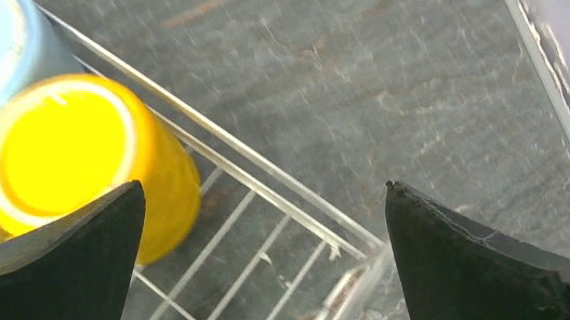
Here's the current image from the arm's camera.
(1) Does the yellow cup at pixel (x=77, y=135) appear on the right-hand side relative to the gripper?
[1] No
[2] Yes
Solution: 1
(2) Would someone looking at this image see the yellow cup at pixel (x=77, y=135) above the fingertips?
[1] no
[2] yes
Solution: 2
